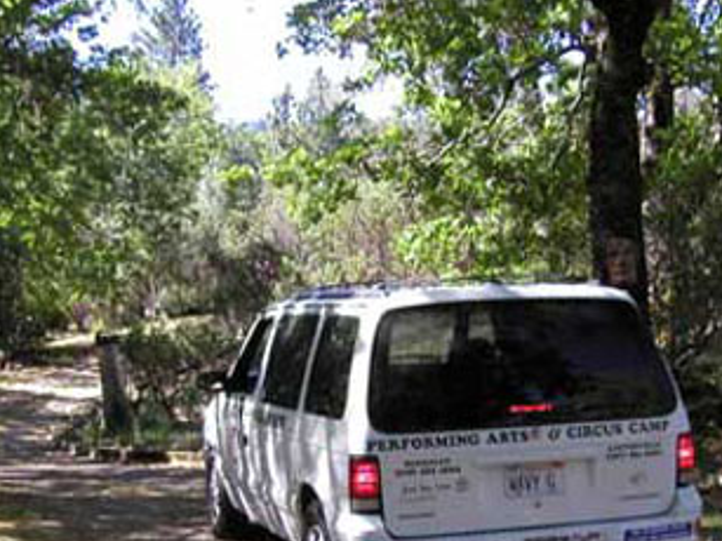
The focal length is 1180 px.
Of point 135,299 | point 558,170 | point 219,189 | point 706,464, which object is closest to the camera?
point 706,464

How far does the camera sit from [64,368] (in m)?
37.2

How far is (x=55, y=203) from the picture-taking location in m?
21.1

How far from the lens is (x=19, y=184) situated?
64.8 feet

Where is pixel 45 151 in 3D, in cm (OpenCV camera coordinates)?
(-486, -183, 1815)

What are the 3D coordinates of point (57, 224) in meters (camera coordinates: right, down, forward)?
(-5.50, -0.83, 21.26)

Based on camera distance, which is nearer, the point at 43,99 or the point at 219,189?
the point at 43,99

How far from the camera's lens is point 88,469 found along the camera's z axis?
15421mm

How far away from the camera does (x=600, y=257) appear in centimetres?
1024

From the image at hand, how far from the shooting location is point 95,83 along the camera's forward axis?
15.1 metres

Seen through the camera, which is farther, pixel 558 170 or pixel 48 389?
pixel 48 389

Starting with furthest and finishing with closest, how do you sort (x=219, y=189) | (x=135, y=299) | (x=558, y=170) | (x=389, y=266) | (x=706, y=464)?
(x=219, y=189) > (x=135, y=299) > (x=389, y=266) > (x=558, y=170) > (x=706, y=464)

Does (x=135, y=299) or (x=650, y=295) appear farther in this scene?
(x=135, y=299)

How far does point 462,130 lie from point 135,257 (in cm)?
2073

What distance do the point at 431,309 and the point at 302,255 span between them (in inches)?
915

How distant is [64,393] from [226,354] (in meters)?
11.5

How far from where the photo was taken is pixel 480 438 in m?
6.01

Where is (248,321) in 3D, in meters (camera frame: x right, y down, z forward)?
(-2.19, 0.98, 22.76)

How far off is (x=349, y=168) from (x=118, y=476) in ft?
15.6

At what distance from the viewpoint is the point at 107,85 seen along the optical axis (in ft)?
51.0

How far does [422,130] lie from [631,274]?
233 inches

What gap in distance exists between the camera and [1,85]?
1545cm

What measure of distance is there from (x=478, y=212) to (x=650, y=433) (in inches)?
317
